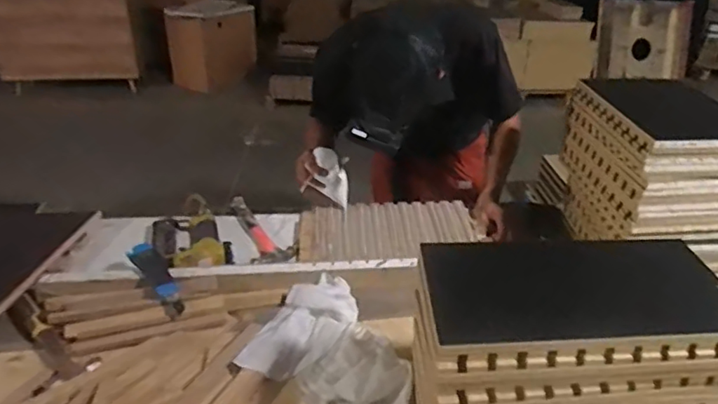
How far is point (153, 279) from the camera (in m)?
0.901
